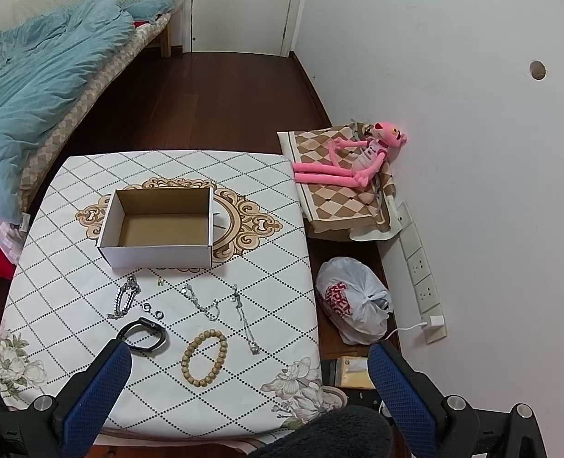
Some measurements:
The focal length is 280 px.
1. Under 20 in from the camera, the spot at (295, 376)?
Yes
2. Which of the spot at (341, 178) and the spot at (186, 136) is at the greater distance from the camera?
spot at (186, 136)
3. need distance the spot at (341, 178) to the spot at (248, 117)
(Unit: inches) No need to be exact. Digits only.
32
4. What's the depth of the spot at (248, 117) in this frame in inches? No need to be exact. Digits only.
60
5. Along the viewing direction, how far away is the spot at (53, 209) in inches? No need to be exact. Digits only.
18
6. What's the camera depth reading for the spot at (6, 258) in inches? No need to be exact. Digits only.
19
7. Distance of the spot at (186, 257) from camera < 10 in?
No
